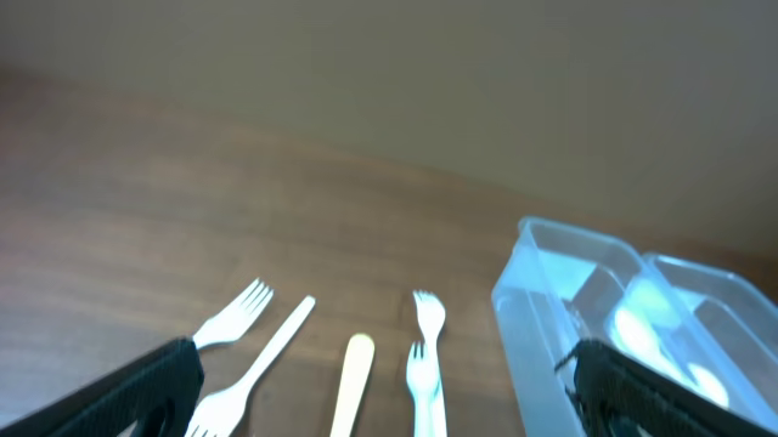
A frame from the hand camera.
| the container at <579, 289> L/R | Right |
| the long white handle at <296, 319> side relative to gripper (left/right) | Left |
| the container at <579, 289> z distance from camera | 44.3 centimetres |
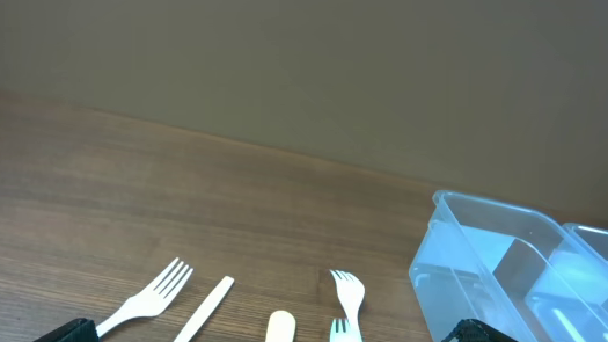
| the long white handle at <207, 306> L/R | Left |
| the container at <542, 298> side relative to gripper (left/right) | Right |
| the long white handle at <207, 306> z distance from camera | 31.3 centimetres |
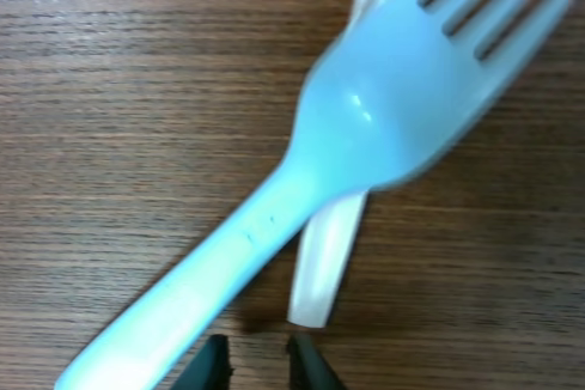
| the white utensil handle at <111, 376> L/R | Left |
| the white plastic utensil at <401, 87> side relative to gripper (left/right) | Right |
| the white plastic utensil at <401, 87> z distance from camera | 7.1 centimetres |
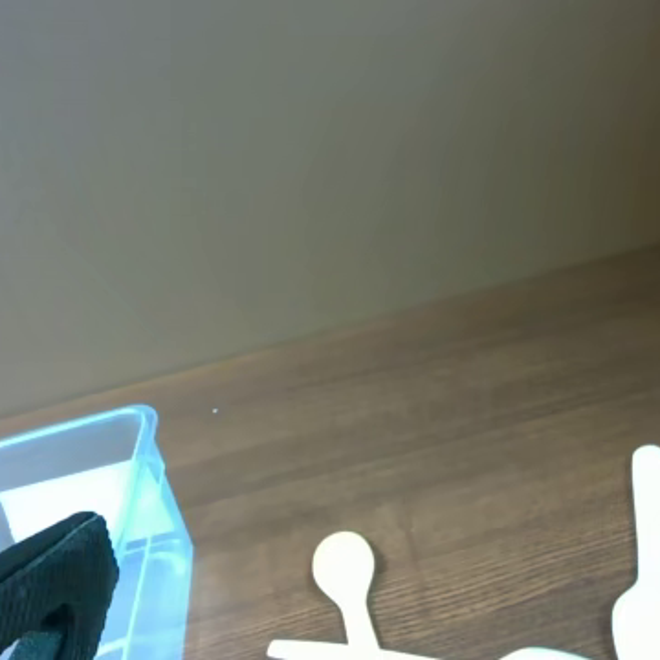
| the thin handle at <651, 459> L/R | Right |
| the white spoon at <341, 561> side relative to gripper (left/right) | Left |
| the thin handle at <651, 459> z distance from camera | 36.6 centimetres |
